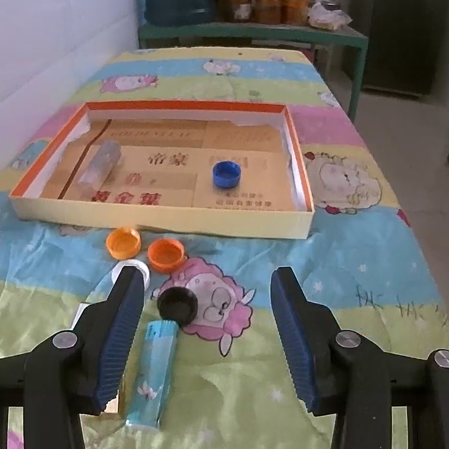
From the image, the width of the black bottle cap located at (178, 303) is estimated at 32 mm.
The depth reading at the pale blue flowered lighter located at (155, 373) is 194 mm.
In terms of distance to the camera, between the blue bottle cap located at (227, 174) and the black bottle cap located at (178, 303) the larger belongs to the blue bottle cap.
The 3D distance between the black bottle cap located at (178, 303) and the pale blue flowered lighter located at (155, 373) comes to 59 mm.
